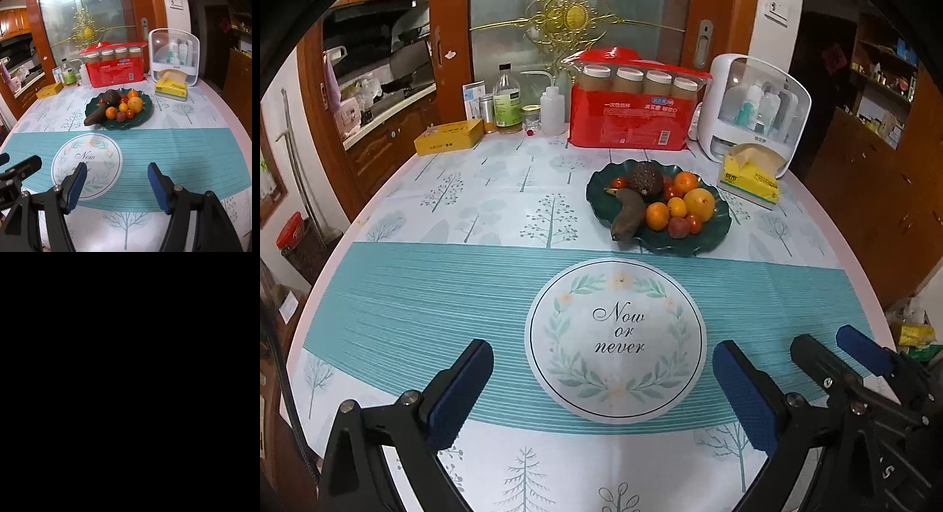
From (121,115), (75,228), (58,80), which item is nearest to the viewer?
(75,228)

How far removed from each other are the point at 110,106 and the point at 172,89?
25.5cm

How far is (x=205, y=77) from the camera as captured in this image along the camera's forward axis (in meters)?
2.24

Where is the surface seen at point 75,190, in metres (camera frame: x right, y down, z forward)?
(-0.037, 0.048, 0.074)

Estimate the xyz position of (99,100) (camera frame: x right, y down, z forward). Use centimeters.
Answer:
(-10.8, -10.6, 47.2)

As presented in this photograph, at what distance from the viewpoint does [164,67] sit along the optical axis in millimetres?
493

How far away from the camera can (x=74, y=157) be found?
298 millimetres

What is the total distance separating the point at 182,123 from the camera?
0.36 meters

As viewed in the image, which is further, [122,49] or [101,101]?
[122,49]

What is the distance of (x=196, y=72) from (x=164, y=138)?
1.403 feet

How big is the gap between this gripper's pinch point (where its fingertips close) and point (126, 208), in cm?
13.9

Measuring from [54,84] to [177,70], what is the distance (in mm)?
743

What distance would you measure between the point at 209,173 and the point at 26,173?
1.144 feet

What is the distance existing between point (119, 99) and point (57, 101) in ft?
1.25

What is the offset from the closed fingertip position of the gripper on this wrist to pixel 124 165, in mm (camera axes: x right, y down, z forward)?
(6, 49, 146)

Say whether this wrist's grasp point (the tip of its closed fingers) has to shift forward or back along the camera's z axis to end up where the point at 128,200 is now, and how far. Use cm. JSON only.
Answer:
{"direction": "forward", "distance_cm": 8.3}

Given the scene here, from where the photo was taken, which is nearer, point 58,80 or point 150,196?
point 150,196

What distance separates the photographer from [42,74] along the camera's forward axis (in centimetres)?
142.0

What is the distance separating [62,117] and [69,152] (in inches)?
8.00

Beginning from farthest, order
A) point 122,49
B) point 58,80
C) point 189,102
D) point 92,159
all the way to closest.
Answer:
1. point 58,80
2. point 122,49
3. point 189,102
4. point 92,159

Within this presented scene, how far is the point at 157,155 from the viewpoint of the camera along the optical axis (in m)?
0.28

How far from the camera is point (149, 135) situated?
33.3cm

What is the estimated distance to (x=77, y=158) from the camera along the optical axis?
0.29m

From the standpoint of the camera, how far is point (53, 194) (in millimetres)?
58

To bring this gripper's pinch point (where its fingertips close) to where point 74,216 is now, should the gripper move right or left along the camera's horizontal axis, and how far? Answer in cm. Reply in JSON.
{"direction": "left", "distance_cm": 9.9}

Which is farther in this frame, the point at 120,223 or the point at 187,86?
the point at 187,86

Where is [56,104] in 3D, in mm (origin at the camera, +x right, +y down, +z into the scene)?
(-363, -122, 543)
